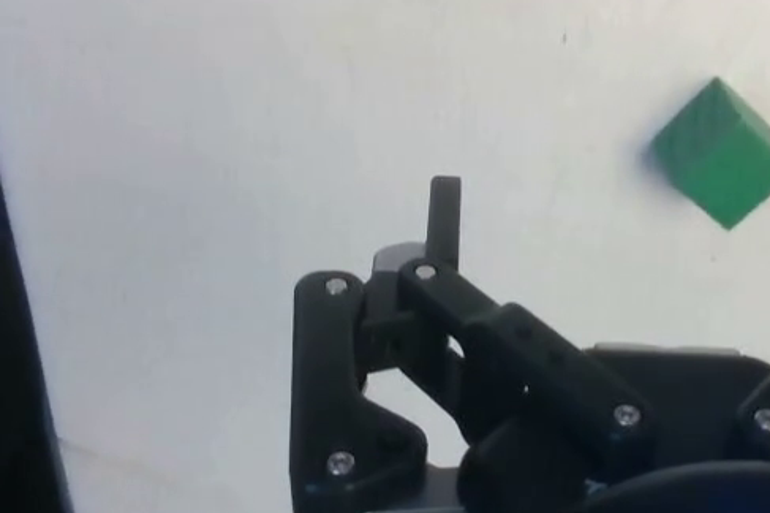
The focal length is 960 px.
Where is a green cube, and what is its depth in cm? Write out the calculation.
Position in the image: (724, 154)
Endpoints: (678, 112), (766, 200)
Apparent size = √((766 - 678)² + (200 - 112)²) = 124 px
Actual size ≈ 7.0 cm
Distance from the camera = focal length × actual size / apparent size = 960 × 7.0 / 124 = 54.2 cm
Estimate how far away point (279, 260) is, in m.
0.580
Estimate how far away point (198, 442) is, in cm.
67.2
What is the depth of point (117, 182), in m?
0.538
